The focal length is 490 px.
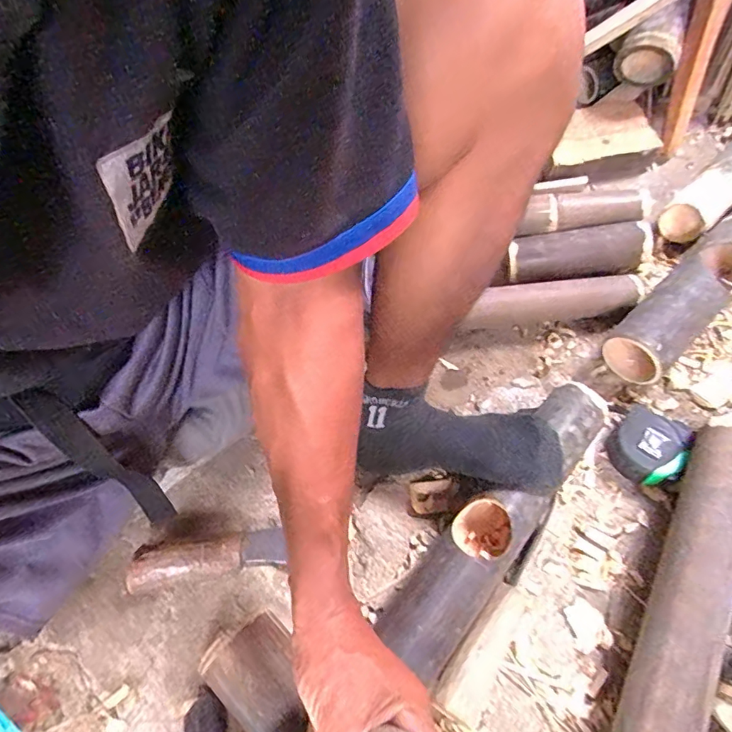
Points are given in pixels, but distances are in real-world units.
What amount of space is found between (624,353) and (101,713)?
0.688m

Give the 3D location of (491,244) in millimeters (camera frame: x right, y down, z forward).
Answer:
(93, -90, 360)

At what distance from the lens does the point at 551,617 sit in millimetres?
493

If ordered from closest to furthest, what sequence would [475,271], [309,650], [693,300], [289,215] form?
[289,215] → [309,650] → [475,271] → [693,300]

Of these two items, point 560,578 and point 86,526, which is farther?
point 560,578

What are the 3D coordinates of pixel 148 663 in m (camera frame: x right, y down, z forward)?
(-0.222, 0.303, 0.495)

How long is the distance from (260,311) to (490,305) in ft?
1.276

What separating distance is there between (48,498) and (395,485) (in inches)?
13.45

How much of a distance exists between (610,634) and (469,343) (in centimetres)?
36.8

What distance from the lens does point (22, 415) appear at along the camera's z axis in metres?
0.324

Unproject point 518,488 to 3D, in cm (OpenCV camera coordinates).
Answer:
(15.1, 12.1, 48.0)

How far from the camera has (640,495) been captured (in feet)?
1.761

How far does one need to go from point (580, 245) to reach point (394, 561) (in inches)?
19.03

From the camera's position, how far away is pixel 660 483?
0.529 m

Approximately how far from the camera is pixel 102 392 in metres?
0.340

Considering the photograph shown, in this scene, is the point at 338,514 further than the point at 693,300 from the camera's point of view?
No

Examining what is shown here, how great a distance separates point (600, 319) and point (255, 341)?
50.3cm

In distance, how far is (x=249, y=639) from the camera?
1.491 ft

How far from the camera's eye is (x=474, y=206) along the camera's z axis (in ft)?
1.132

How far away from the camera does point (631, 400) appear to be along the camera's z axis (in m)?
0.590

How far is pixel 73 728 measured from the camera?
19.31 inches

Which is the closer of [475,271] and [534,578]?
[475,271]

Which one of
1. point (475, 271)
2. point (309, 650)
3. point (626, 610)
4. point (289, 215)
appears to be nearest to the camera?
point (289, 215)
